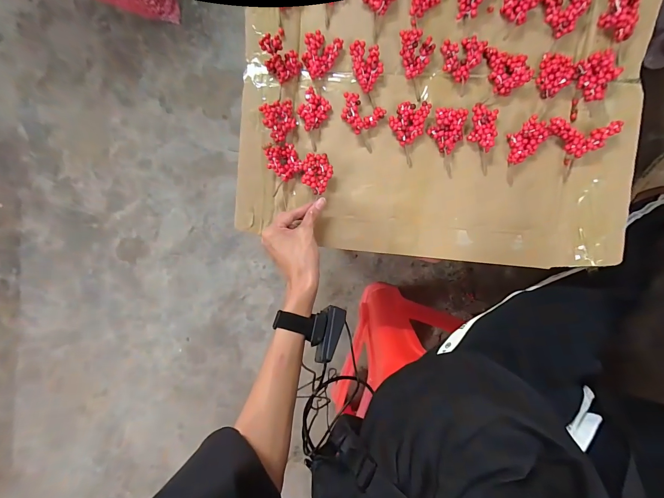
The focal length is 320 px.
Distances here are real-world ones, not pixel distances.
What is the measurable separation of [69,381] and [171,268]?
0.515 m

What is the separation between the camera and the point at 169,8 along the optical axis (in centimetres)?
99.1

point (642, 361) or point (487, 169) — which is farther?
point (642, 361)

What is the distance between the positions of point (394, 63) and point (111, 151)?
39.80 inches

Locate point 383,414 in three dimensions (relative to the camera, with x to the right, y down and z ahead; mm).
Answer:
(62, 201, 386)

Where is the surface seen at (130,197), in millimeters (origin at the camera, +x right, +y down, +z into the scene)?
(-660, -168, 1042)

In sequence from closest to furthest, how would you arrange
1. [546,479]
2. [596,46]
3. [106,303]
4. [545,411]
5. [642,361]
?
[546,479], [545,411], [596,46], [642,361], [106,303]

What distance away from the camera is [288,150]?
48.0 centimetres

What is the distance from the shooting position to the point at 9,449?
3.647 ft

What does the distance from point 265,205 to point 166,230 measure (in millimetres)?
704

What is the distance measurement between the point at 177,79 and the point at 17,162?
617 millimetres

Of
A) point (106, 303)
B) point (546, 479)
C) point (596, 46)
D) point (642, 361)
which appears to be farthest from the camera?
point (106, 303)

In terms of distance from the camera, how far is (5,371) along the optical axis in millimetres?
1180

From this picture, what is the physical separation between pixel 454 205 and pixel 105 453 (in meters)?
1.373

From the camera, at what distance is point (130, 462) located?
3.569ft

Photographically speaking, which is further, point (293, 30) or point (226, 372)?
point (226, 372)

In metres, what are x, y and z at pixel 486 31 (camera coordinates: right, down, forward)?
(0.216, -0.304, 0.444)

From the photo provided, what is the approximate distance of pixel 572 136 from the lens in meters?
0.431

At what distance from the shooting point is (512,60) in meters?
0.441

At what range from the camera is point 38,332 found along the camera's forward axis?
44.02 inches

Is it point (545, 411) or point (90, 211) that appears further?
point (90, 211)

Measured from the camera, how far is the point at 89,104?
3.438ft

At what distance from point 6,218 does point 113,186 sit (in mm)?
402
